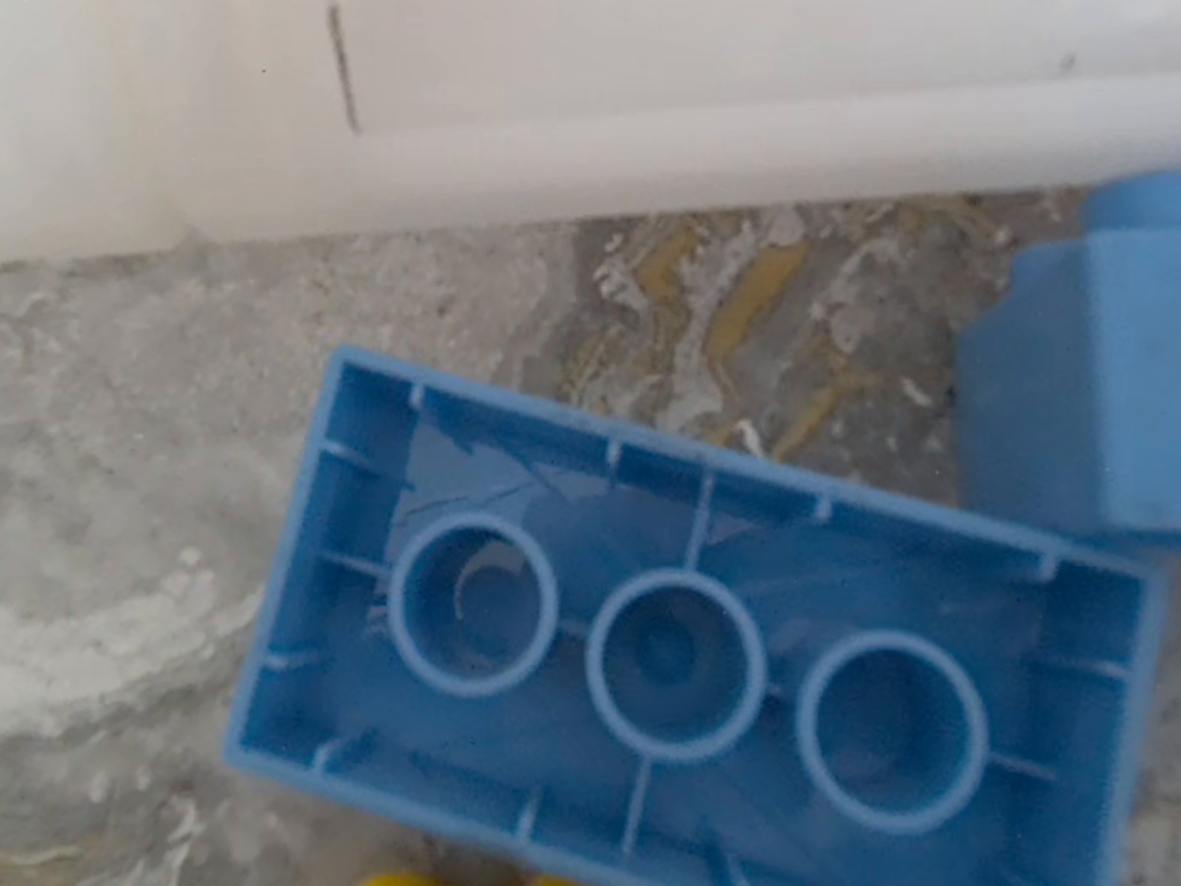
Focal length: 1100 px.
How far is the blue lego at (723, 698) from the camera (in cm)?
7.8
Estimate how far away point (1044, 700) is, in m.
0.08
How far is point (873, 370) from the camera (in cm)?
10.5
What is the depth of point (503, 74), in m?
0.08
